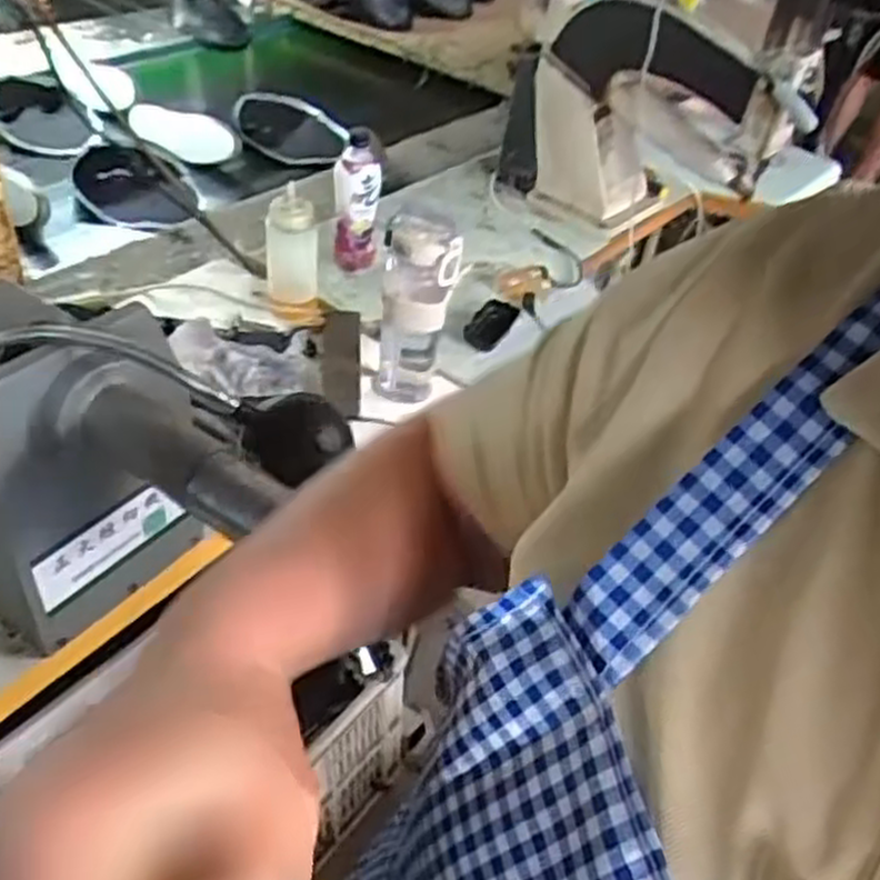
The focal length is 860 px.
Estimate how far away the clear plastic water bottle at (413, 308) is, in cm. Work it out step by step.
Edges: (425, 216), (409, 403)
Physical size ≈ 22.8 cm
Size in pixels = √((425 − 409)² + (403 − 216)²) = 188 px
Distance = focal length × physical size / size in pixels = 860 × 22.8 / 188 = 104.3 cm
